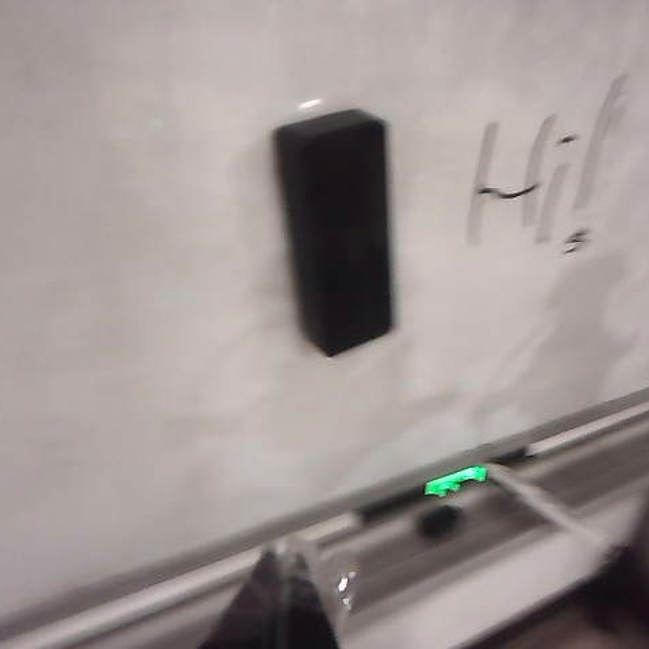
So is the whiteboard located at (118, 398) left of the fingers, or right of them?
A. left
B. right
A
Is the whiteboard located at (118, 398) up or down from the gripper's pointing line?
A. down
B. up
A
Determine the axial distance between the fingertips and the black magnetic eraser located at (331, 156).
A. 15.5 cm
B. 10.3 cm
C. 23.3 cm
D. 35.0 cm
C
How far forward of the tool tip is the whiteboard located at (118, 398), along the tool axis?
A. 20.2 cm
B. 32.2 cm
A
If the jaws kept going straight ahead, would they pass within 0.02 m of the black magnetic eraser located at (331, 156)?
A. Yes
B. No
A
